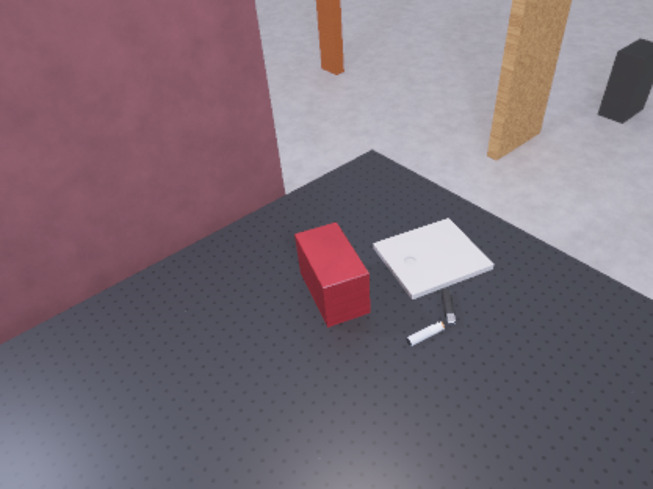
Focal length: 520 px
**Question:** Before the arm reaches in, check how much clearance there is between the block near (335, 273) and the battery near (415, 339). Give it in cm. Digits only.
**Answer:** 6

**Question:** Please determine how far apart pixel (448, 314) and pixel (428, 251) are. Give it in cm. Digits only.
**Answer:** 11

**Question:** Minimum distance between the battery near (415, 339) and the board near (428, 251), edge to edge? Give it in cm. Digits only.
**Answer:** 5

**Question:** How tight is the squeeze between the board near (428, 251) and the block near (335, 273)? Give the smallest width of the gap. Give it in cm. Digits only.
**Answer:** 5

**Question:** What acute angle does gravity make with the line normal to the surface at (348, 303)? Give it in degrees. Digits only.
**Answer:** 90

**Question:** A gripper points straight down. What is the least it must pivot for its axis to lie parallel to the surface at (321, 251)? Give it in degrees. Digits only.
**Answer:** 90

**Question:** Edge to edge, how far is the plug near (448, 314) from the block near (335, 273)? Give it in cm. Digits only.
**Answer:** 8

